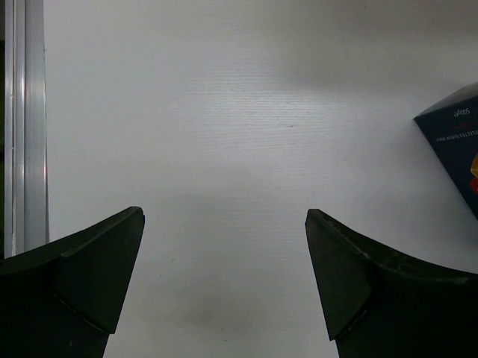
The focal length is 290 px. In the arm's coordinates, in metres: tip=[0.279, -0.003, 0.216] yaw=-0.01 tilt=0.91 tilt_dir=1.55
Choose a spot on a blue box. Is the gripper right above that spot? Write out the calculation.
Blue box: pixel (449, 123)
Going straight down, the gripper lands at: (228, 199)
Gap right in the image ≈ 0.230 m
Gap up in the image ≈ 0.082 m
Image right, in the arm's axes = (cos(yaw), sin(yaw)) = (cos(-0.01), sin(-0.01)) = (1.000, -0.010)
Image up, in the arm's axes = (-sin(yaw), cos(yaw)) = (0.010, 1.000)
Move = gap right * image right + gap up * image up = 0.230 * (1.000, -0.010) + 0.082 * (0.010, 1.000) = (0.231, 0.080) m
New position = tip + move = (0.279, -0.003) + (0.231, 0.080) = (0.510, 0.077) m
Length of the move = sqrt(0.231^2 + 0.080^2) = 0.244 m
Lined up (within 0.02 m)? 0.244 >= 0.02, so no
